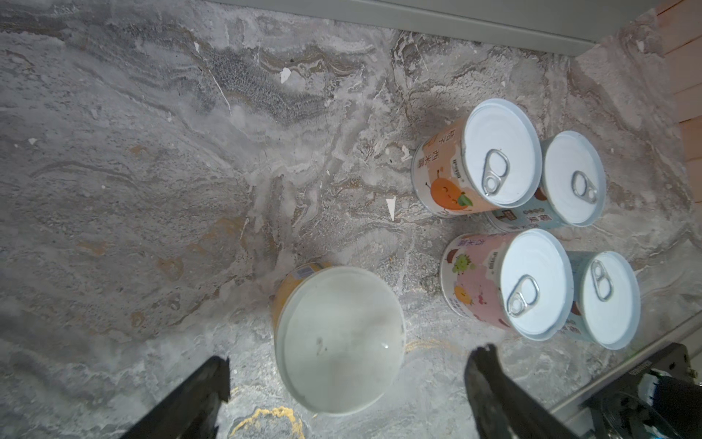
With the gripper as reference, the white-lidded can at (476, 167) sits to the right.
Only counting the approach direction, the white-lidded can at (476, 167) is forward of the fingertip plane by 10.9 centimetres.
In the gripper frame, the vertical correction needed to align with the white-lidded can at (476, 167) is 4.5 centimetres up.
